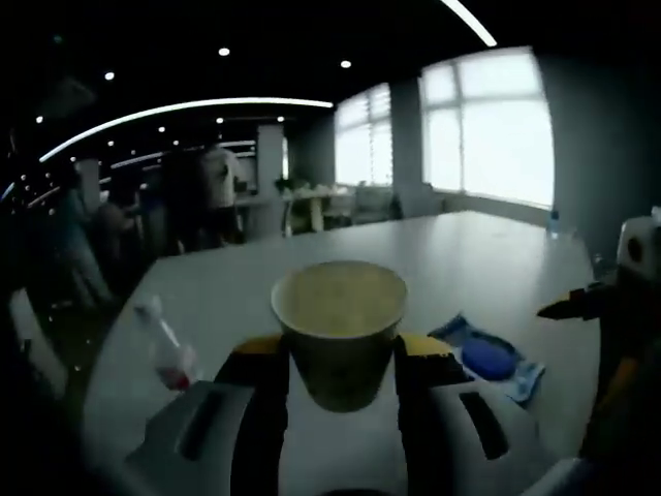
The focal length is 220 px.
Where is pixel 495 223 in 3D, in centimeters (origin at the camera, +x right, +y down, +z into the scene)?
(114.2, -13.5, 131.1)

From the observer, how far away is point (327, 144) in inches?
181.77

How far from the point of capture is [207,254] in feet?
2.586

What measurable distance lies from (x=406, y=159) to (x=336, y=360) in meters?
3.193

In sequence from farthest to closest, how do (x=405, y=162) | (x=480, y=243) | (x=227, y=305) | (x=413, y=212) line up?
(x=405, y=162), (x=413, y=212), (x=480, y=243), (x=227, y=305)

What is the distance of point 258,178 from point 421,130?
13.340 feet

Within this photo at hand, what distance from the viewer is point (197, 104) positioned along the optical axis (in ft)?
8.595

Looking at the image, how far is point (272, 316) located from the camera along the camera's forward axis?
417 mm

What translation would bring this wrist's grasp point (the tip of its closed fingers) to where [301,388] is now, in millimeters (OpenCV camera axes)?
(-51, 151, 127)

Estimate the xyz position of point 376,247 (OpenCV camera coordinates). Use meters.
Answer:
(0.144, 0.021, 0.850)

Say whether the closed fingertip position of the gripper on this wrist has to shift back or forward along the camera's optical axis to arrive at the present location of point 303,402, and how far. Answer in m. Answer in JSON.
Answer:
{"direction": "forward", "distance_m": 0.103}

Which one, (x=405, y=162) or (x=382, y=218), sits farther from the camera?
(x=405, y=162)

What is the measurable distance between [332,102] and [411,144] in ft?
7.393

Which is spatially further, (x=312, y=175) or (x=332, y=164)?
(x=312, y=175)

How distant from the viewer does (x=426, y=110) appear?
2.370 m

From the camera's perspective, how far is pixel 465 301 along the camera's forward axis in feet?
1.452

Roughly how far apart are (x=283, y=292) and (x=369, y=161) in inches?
150.26

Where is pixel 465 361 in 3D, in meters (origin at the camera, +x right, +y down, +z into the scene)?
(0.192, 0.181, 0.258)

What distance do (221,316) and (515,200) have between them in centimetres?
244.1

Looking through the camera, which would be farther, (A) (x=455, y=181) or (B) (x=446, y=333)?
(A) (x=455, y=181)

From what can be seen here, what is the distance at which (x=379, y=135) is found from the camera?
3294 millimetres

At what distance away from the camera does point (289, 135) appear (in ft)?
19.764

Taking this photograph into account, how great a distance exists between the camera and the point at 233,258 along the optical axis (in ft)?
2.441

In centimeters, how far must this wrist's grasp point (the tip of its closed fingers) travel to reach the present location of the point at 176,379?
19.8

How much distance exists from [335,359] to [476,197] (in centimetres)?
250.7

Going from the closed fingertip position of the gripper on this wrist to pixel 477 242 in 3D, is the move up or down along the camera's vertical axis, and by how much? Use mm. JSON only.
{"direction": "up", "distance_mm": 50}

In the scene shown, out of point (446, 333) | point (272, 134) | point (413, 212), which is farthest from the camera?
point (272, 134)
